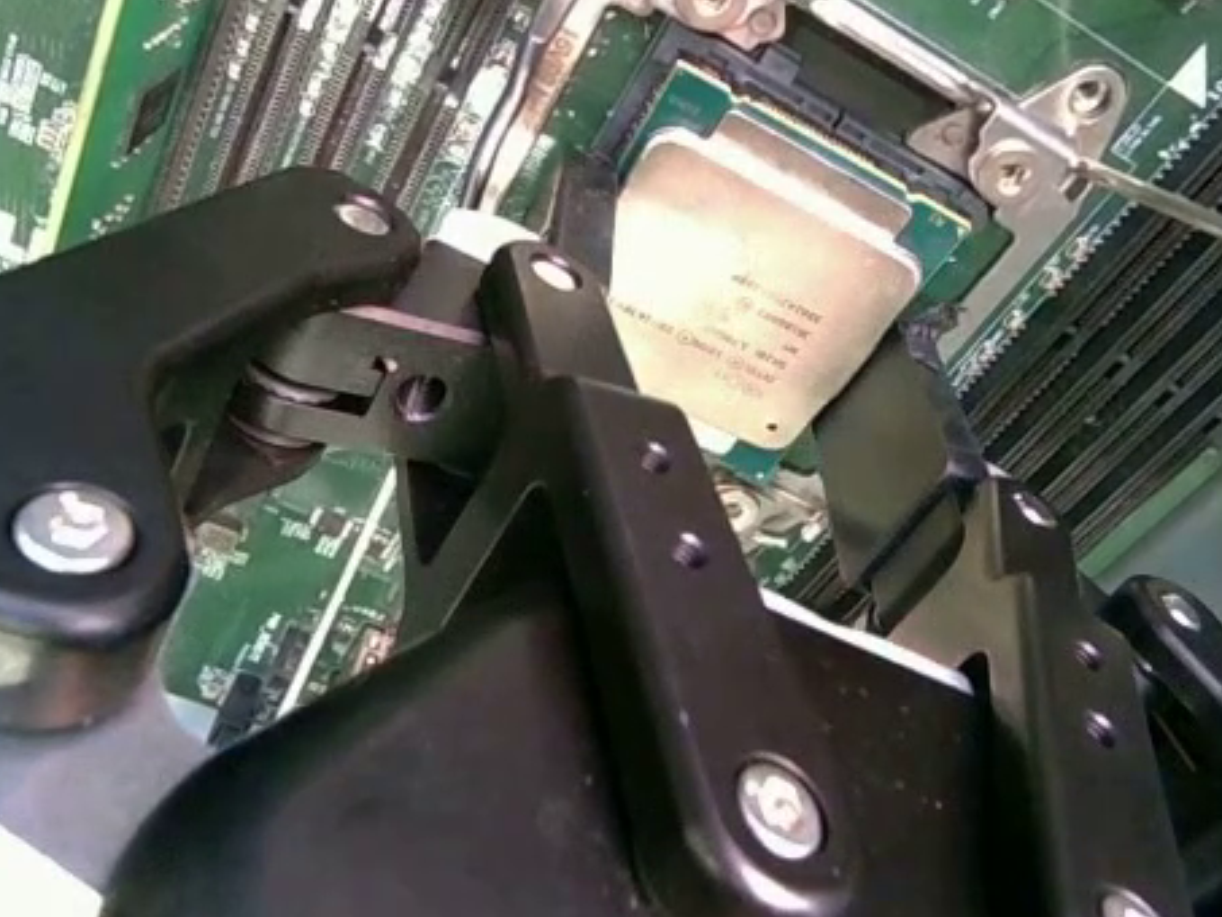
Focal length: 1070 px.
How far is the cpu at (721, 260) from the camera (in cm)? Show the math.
Real size: about 4.1 cm
Endpoints: (621, 197), (869, 355)
Size in pixels = sqrt((869 - 621)^2 + (355 - 197)^2) = 294 px
Distance from the camera = focal length * real size / size in pixels = 1070 * 4.1 / 294 = 14.9 cm
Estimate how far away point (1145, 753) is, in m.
0.085
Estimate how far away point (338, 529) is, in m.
0.189
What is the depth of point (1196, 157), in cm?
14.5
